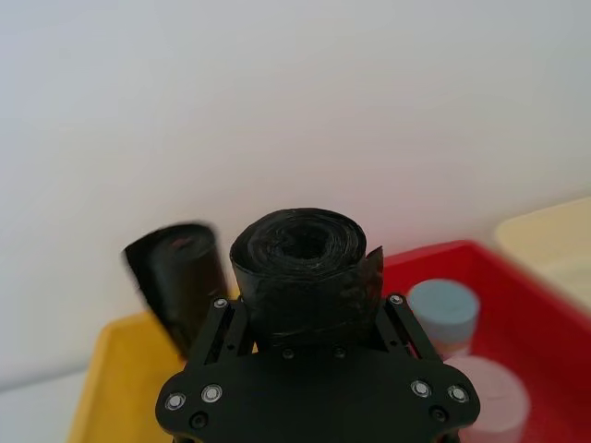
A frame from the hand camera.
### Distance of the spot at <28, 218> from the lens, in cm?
28.4

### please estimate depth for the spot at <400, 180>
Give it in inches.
14.3

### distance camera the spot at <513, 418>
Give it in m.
0.184

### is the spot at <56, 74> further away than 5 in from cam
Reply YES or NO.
YES

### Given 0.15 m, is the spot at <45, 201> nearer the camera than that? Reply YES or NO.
NO

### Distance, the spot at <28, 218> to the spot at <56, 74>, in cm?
11.8

